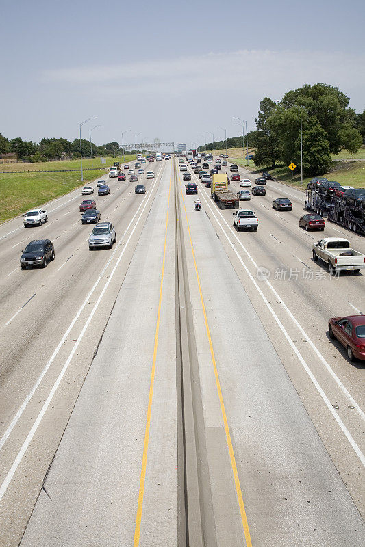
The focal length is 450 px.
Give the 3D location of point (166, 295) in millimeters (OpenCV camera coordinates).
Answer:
(-842, 1105, 23016)

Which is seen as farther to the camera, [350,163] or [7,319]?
[350,163]

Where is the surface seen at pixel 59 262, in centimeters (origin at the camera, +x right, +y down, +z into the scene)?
(-872, -80, 3195)

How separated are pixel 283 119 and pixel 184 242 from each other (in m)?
47.0

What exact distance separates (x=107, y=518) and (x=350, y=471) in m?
5.36

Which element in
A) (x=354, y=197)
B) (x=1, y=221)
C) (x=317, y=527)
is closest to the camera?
(x=317, y=527)

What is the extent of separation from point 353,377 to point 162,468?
7174 mm

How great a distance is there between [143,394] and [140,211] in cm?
4127

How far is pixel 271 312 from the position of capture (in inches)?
794

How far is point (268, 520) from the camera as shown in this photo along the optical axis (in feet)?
28.6

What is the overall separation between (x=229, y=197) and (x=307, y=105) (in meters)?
32.3

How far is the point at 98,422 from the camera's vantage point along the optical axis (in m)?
12.3

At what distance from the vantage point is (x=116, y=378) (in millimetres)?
14703

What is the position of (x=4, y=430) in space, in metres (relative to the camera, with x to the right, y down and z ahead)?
(-4.84, 4.28, 12.23)

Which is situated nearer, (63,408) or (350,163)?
(63,408)

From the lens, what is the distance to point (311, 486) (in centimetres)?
962

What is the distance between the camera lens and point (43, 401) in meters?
13.5

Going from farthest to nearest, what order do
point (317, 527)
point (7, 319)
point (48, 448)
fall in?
point (7, 319), point (48, 448), point (317, 527)

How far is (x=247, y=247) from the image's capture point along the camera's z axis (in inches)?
1309

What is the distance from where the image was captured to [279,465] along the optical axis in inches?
406

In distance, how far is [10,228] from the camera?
48750 millimetres

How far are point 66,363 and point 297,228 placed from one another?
1149 inches

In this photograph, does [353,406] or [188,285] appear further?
[188,285]
